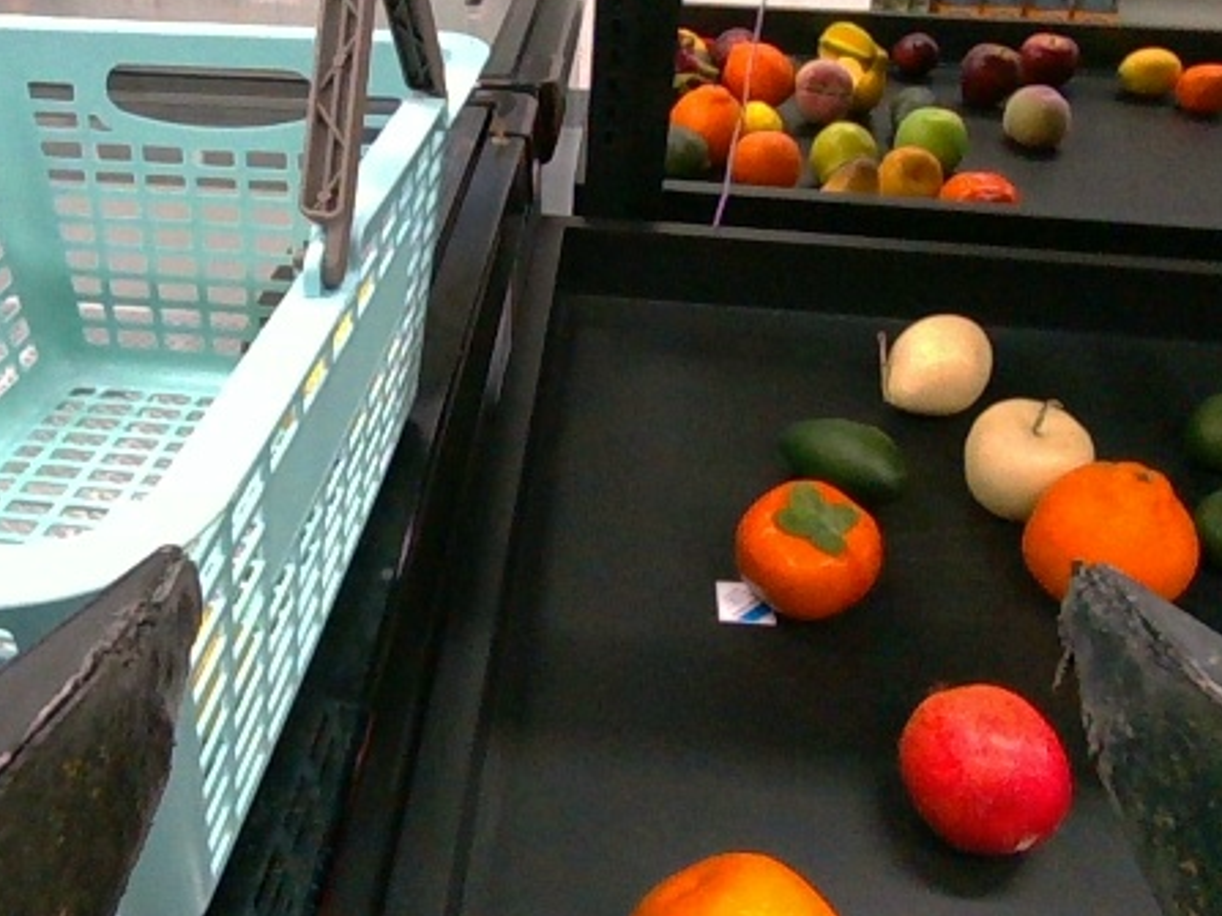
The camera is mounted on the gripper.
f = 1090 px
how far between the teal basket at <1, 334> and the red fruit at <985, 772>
525 millimeters.
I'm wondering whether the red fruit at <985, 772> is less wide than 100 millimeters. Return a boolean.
True
